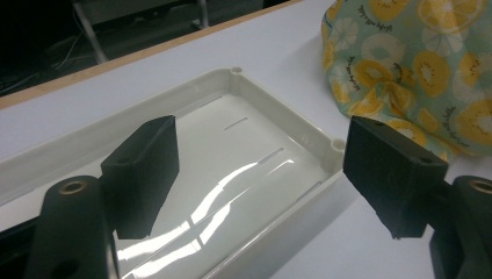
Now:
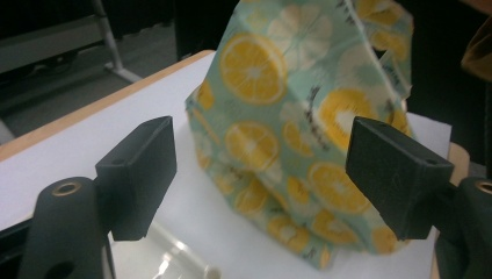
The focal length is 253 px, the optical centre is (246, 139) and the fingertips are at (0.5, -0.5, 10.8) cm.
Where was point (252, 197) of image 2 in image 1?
[367, 104]
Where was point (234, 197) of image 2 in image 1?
[349, 105]
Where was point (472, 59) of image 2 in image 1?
out of view
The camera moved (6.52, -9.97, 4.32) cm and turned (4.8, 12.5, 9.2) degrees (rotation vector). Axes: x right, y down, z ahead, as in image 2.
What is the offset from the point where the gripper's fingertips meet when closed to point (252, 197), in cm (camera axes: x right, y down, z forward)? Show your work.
Same point in image 1: (367, 104)
Lens distortion: small
With the camera's turn undone = (367, 104) rotated by (-4.8, -12.5, -9.2) degrees = (299, 114)
Disparity in y = 114 − 197 = -83 px
Pixels from centre = 114 − 139 = -25 px
Depth = (focal length × move down − pixels from centre × move ahead) / disparity = (253 × (-9.97) − (-25) × 4.32) / (-83) = (-2522.41 − (-108)) / (-83) = -2414.41 / (-83) = 29.1 cm
Right of the camera = (x − centre x) × depth / focal length = (252 − 246) × 29.1 / 253 = 0.7 cm
Down from the camera = (y − centre y) × depth / focal length = (197 − 139) × 29.1 / 253 = 6.7 cm
From the fingertips = (right, down, depth) − fingertips = (0.7, 6.7, 29.1) − (0.5, -0.5, 10.8) = (0.2, 7.2, 18.3) cm
Between the fingers? no
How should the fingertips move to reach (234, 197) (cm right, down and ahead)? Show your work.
Same point in image 1: (349, 105)
Lens distortion: small
With the camera's turn undone = (349, 105) rotated by (-4.8, -12.5, -9.2) degrees = (284, 117)
Disparity in y = 117 − 197 = -80 px
Pixels from centre = 117 − 139 = -22 px
Depth = (focal length × move down − pixels from centre × move ahead) / disparity = (253 × (-9.97) − (-22) × 4.32) / (-80) = (-2522.41 − (-95.04)) / (-80) = -2427.37 / (-80) = 30.3 cm
Right of the camera ≈ -1.3 cm
Down from the camera ≈ 6.8 cm
From the fingertips = (right, down, depth) − fingertips = (-1.3, 6.8, 30.3) − (0.5, -0.5, 10.8) = (-1.8, 7.3, 19.5) cm
Between the fingers? no
